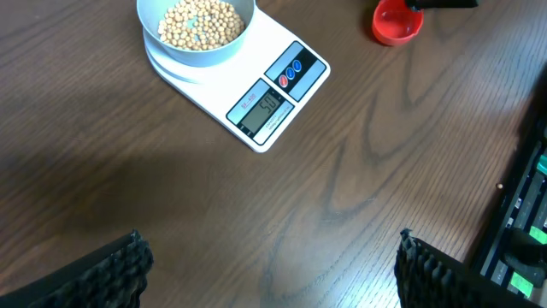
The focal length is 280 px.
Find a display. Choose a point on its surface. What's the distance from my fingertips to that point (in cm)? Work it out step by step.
Where the fingertips would meet: pixel (272, 252), depth ≈ 9.5 cm
Display: pixel (257, 116), depth ≈ 33.0 cm
Forward = object depth − fingertip depth = 33.0 − 9.5 = 23.5 cm
Right of the fingertips ≈ -2.0 cm
Down from the fingertips ≈ -7.8 cm
Total distance = √(forward² + right² + down²) = √(23.5² + (-2.0)² + (-7.8)²) = 24.8 cm
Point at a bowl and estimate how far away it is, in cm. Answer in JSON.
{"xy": [208, 55], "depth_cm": 28.7}
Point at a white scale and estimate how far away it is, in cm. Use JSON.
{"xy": [236, 89], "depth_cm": 33.1}
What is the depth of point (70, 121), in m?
0.320
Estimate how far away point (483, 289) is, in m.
0.064
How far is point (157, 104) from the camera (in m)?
0.338
